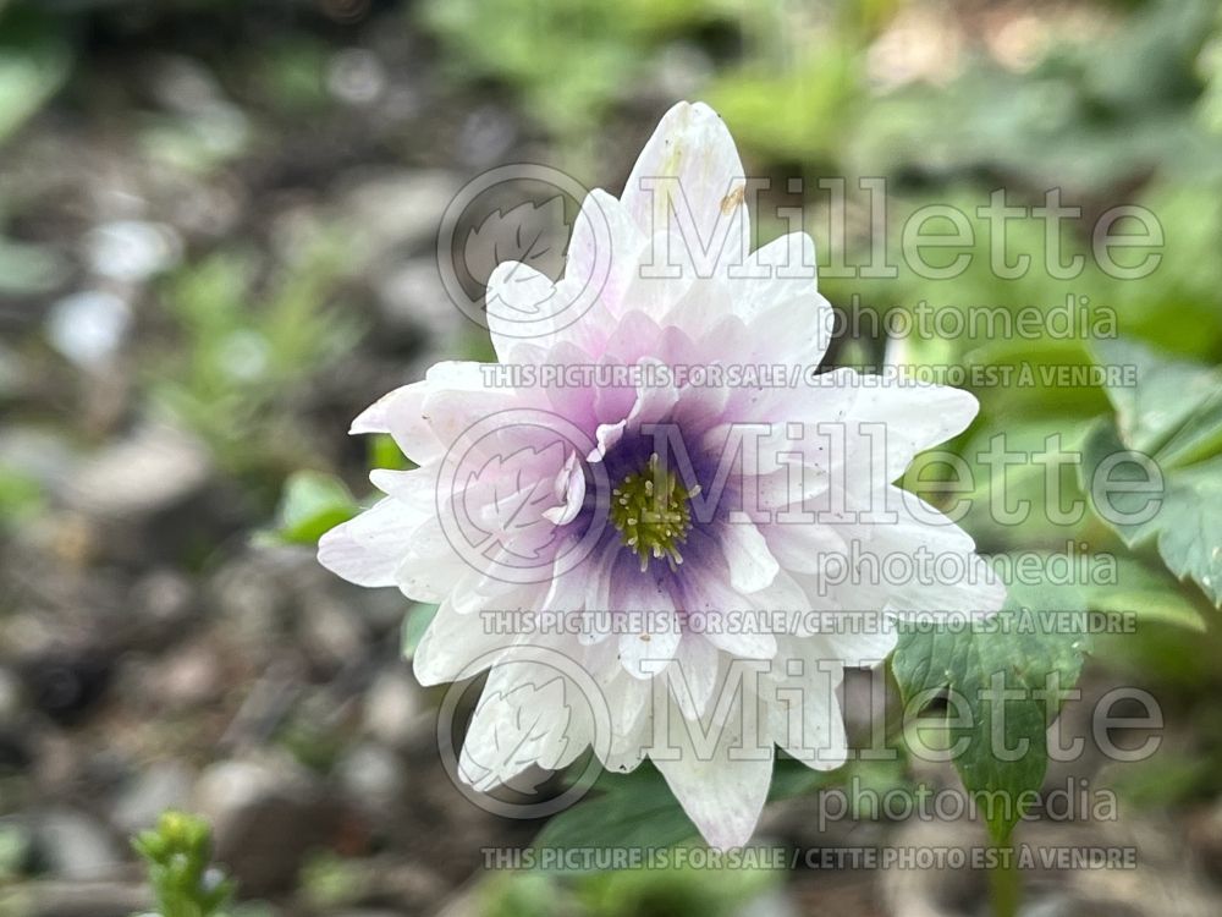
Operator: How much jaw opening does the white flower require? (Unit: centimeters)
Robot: 4
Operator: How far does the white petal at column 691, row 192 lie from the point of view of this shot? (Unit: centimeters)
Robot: 11
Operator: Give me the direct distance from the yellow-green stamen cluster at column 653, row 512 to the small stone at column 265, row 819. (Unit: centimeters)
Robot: 6
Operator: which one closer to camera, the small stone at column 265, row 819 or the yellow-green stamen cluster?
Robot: yellow-green stamen cluster
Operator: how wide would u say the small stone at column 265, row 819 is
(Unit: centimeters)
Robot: 1
